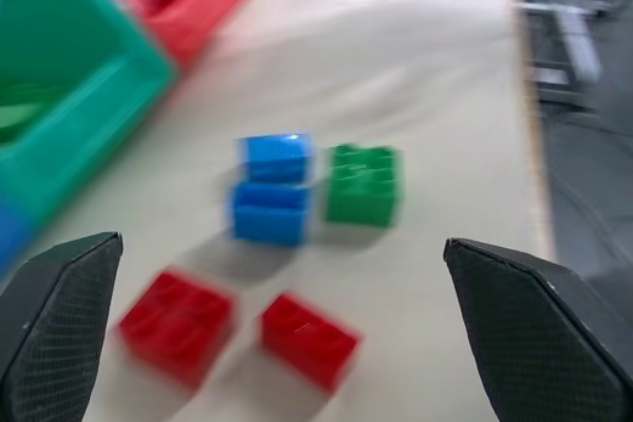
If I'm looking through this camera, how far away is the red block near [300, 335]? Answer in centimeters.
Depth: 16.7 centimeters.
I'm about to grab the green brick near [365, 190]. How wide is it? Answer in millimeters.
Just about 31 millimeters.
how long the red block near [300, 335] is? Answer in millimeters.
close to 34 millimeters
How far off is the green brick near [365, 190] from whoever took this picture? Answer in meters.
About 0.214 meters.
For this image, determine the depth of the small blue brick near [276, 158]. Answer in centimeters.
Looks like 23.5 centimeters.
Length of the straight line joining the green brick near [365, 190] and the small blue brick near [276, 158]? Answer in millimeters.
They're about 47 millimeters apart.
